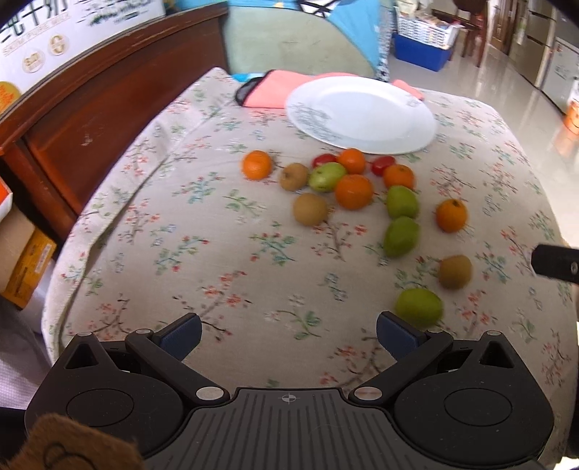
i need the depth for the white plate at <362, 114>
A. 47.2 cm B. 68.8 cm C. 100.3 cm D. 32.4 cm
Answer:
D. 32.4 cm
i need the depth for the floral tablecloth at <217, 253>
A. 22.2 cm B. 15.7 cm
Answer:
A. 22.2 cm
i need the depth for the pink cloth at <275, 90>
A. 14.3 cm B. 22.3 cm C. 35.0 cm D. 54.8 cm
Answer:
C. 35.0 cm
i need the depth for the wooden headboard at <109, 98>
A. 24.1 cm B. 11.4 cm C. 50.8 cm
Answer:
A. 24.1 cm
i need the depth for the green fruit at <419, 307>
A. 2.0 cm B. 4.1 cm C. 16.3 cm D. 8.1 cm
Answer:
C. 16.3 cm
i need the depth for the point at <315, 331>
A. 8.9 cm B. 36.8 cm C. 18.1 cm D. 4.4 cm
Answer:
C. 18.1 cm
